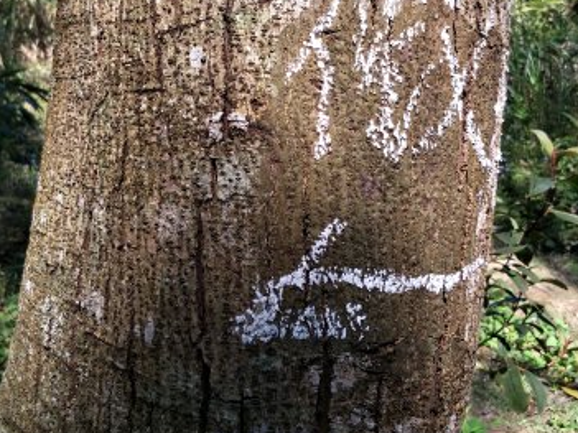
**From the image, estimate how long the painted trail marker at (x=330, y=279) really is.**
0.170 m

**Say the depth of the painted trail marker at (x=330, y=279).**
0.713 m

